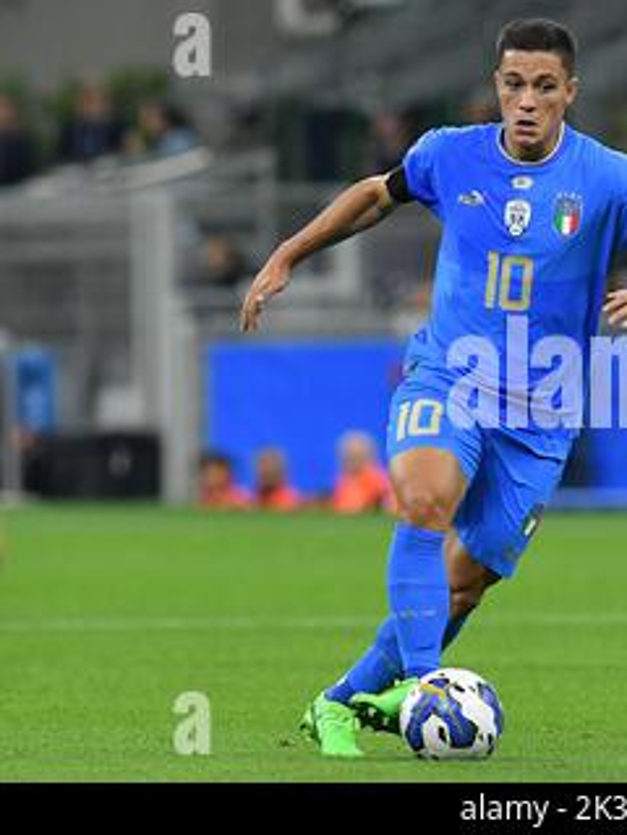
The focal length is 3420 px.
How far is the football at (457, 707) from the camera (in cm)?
1094.5
